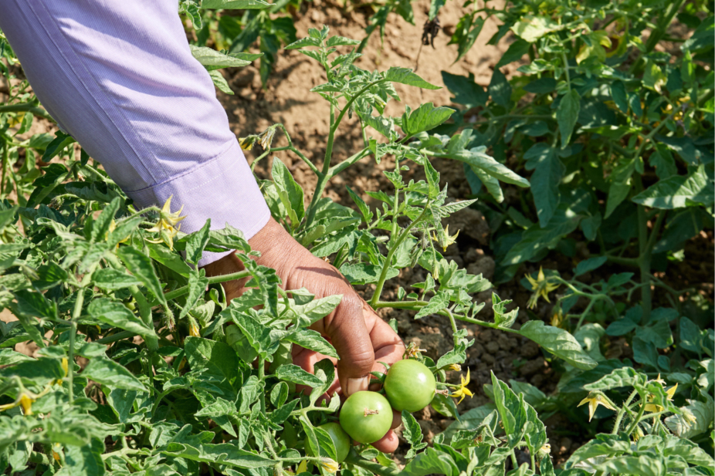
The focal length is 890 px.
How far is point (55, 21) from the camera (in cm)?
59.1
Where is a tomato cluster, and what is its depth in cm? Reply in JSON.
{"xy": [379, 406], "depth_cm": 64.8}
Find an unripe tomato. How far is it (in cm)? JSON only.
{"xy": [409, 386], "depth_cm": 65.9}
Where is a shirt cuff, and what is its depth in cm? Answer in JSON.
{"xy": [212, 197], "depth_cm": 65.8}
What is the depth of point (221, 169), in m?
0.658
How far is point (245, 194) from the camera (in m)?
0.670
